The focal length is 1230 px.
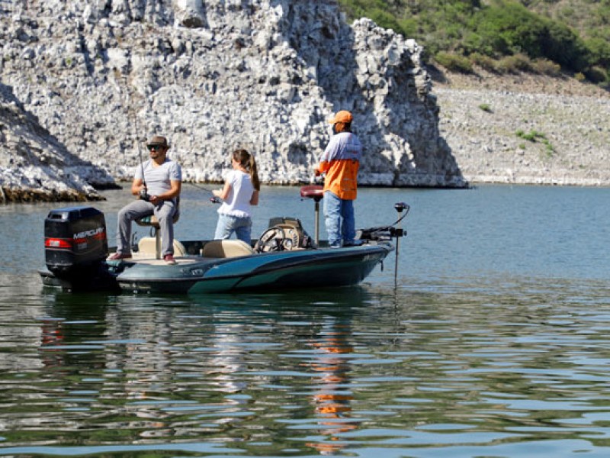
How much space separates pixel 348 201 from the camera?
1708 centimetres

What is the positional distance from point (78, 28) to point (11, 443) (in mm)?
71260

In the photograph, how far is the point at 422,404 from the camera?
8.75m

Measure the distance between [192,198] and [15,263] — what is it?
3039 cm

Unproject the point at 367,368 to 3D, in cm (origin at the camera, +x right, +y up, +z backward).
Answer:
(53, -118, -1043)

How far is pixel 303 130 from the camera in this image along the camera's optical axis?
74562mm

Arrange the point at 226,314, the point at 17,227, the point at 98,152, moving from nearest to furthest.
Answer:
the point at 226,314 → the point at 17,227 → the point at 98,152

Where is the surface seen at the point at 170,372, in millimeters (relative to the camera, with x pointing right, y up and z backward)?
(-1097, -1166, -10039)

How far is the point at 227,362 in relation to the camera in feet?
34.7

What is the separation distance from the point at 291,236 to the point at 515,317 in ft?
11.9

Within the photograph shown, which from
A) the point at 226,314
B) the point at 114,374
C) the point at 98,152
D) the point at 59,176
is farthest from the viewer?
the point at 98,152

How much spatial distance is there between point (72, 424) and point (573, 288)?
1220 centimetres

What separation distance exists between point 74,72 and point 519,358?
216ft

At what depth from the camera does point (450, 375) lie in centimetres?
1009

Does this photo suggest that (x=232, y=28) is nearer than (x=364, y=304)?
No

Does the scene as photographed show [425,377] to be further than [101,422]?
Yes

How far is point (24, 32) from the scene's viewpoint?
2943 inches

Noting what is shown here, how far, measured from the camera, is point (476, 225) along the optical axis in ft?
122

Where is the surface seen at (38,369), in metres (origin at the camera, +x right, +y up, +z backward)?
(-2.20, -1.15, -10.15)

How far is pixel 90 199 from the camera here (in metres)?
46.4

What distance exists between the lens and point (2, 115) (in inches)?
1957

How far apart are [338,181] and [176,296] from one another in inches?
109

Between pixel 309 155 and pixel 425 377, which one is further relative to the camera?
pixel 309 155
